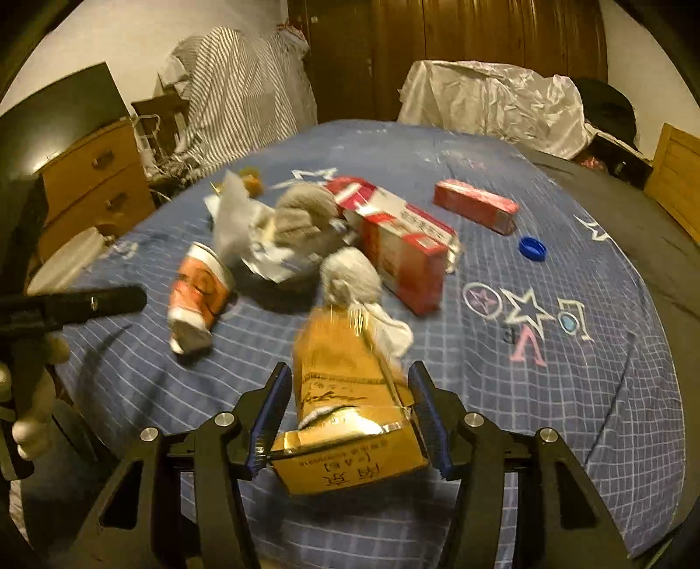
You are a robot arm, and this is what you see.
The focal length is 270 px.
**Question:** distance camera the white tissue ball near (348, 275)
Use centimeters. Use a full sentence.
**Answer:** In camera coordinates, the white tissue ball near (348, 275) has a depth of 20.1 cm.

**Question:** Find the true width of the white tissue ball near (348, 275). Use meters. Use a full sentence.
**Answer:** The real width of the white tissue ball near (348, 275) is roughly 0.044 m.

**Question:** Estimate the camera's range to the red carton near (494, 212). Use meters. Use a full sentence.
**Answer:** From the viewpoint of this photo, the red carton near (494, 212) is 0.312 m away.

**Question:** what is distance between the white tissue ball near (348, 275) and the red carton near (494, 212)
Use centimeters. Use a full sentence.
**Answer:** The white tissue ball near (348, 275) and the red carton near (494, 212) sit about 24.7 cm from each other.

